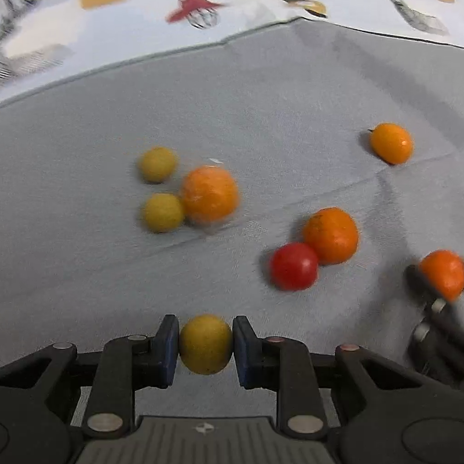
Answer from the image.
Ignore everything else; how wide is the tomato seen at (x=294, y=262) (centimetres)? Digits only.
3.0
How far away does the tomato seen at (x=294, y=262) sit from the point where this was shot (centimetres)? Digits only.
20.0
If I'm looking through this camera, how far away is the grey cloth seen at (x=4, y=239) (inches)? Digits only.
8.5
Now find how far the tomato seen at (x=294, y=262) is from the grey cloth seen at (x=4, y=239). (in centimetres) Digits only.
20.1
